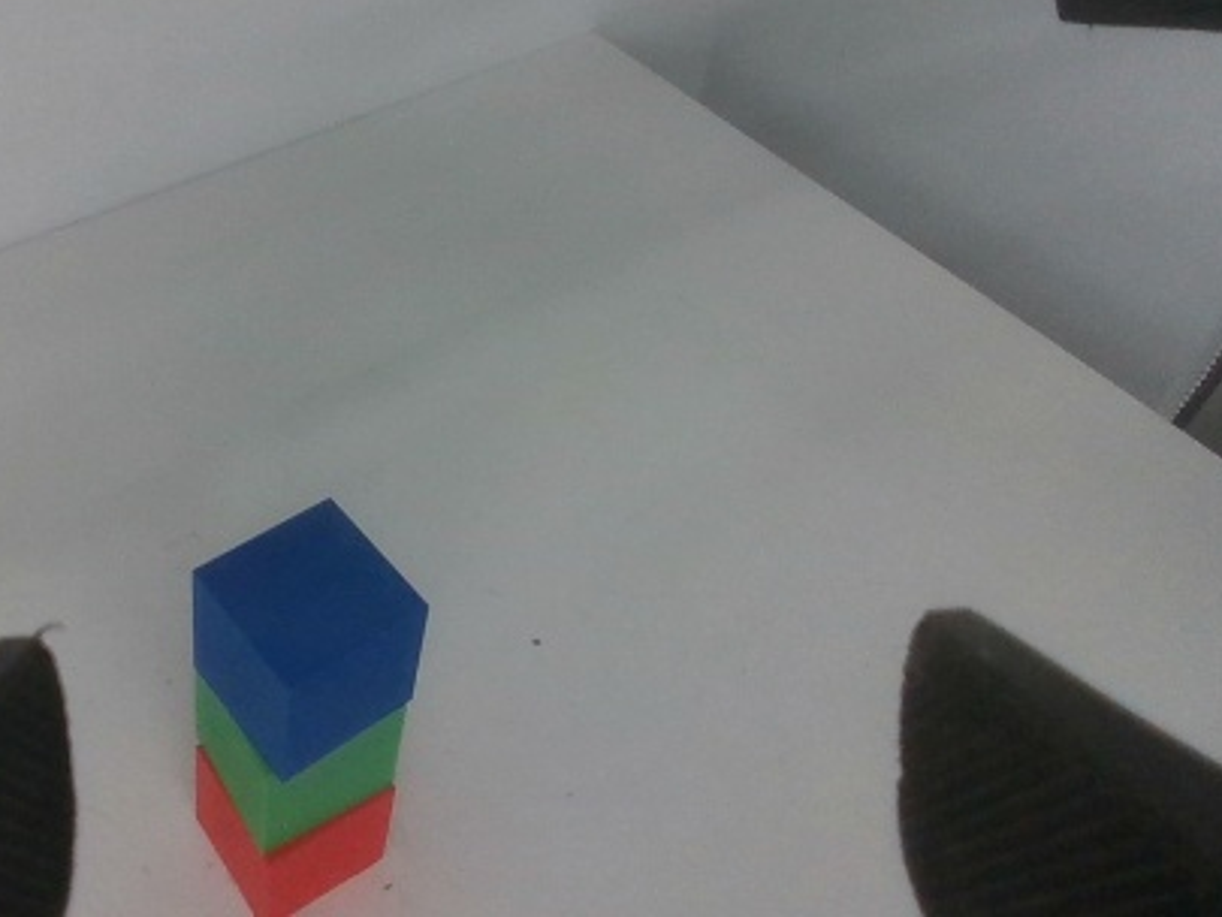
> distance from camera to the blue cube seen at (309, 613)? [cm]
39.1 centimetres, roughly.
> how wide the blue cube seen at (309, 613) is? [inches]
roughly 2.7 inches
